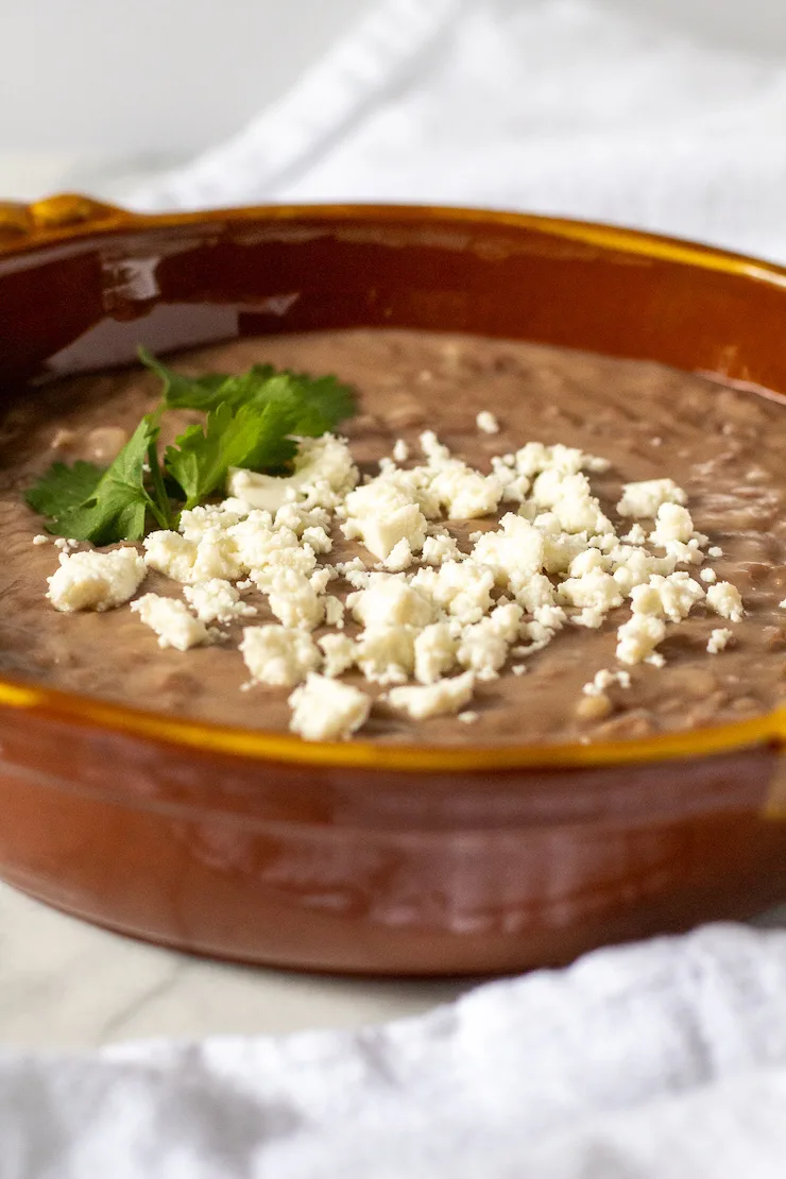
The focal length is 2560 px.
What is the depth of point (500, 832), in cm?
35.5
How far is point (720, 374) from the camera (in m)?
0.532
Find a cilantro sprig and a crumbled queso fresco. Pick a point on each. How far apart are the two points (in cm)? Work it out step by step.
Cilantro sprig: at (193, 454), depth ≈ 46.0 cm
Crumbled queso fresco: at (416, 575), depth ≈ 42.9 cm
Offset in the image plane ≈ 4.5 cm
Depth offset = 46.0 − 42.9 = 3.1 cm
Straight-line distance = √(offset in the image plane² + depth offset²) = √(4.5² + 3.1²) = 5.5 cm
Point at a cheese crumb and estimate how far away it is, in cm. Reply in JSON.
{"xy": [96, 579], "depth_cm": 41.8}
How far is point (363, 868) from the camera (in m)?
0.362
